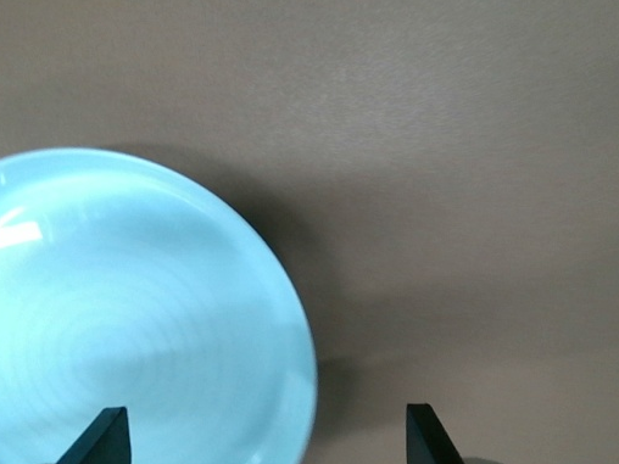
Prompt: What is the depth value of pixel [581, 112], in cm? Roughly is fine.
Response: 19

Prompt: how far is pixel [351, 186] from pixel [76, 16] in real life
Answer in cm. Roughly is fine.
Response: 13

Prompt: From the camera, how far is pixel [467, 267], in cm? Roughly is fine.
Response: 20

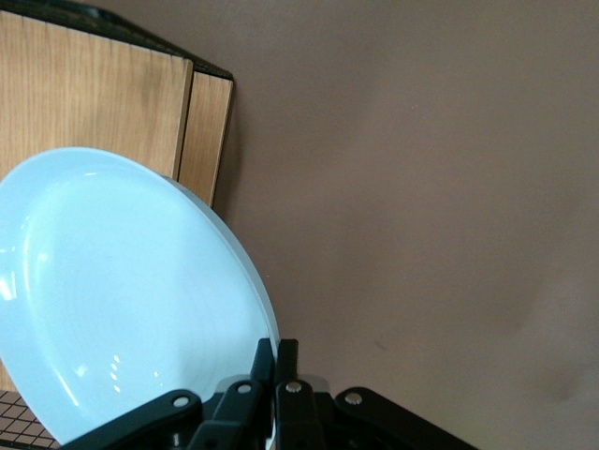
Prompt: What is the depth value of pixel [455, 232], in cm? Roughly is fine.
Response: 43

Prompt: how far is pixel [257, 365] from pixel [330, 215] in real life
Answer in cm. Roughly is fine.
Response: 30

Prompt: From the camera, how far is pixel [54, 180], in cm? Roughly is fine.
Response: 15

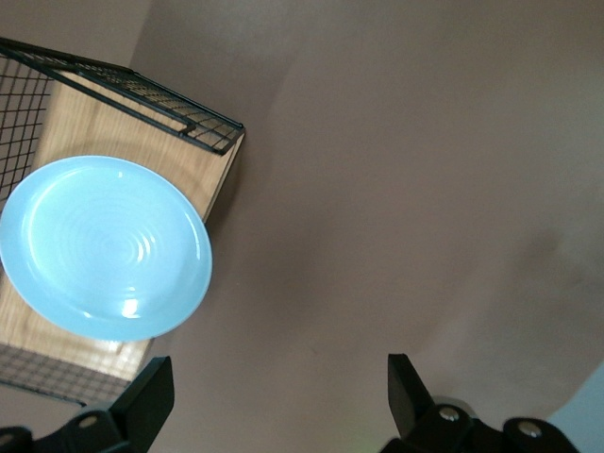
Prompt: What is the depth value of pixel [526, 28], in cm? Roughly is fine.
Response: 47

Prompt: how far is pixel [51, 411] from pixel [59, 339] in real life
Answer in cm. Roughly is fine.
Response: 35

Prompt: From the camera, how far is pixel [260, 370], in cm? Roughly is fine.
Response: 63

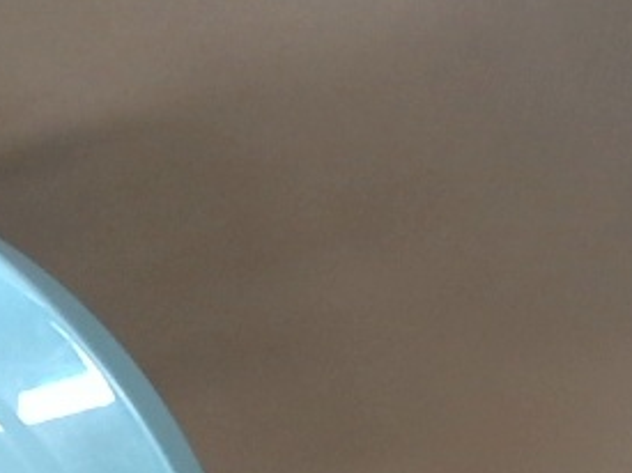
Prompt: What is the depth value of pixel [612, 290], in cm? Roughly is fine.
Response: 47

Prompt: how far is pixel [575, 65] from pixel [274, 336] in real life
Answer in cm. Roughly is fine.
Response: 20

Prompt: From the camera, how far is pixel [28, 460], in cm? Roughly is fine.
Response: 17

